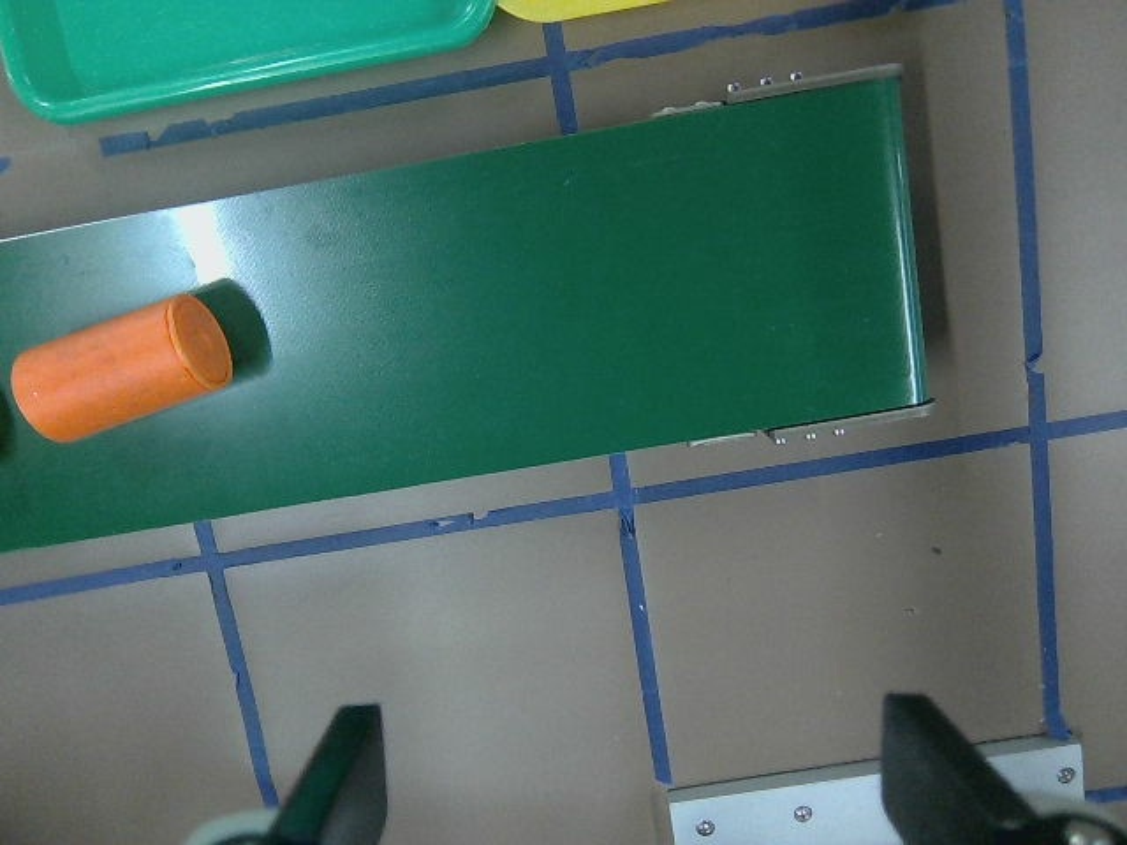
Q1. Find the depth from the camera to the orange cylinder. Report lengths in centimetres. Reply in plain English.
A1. 36.2 centimetres from the camera.

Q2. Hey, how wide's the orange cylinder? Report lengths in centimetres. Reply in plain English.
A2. Something like 4.5 centimetres.

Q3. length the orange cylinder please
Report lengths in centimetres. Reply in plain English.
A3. Looks like 9.4 centimetres.

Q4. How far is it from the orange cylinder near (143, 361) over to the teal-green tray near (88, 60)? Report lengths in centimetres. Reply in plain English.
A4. Just about 18.7 centimetres.

